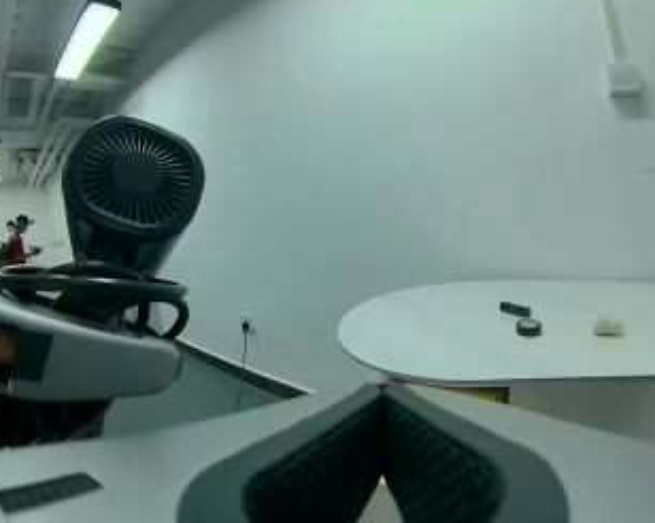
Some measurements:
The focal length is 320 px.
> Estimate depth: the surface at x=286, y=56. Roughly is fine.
It's roughly 134cm from the lens.
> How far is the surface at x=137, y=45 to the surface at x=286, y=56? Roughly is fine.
Roughly 207cm in a straight line.
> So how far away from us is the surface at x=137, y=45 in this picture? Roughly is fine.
Roughly 237cm from the viewpoint.
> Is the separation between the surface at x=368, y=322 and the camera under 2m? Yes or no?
yes
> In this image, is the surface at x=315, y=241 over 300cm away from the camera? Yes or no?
no
